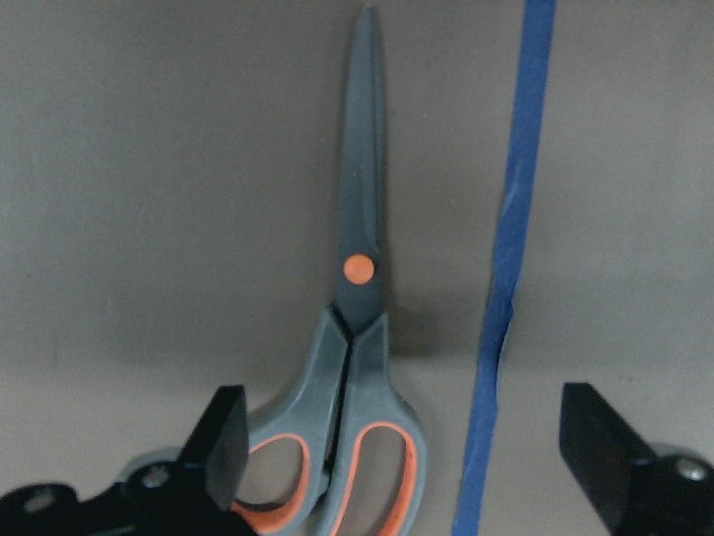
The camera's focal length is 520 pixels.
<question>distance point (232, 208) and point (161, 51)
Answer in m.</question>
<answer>~0.055m</answer>
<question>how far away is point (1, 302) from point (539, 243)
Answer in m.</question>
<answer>~0.191m</answer>
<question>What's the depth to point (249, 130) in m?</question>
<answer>~0.173m</answer>
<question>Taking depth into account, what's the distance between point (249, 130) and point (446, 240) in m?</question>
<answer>~0.077m</answer>
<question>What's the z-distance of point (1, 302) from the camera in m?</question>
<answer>~0.181m</answer>
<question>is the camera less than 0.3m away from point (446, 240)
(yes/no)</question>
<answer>Yes</answer>
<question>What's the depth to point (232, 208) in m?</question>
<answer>~0.176m</answer>
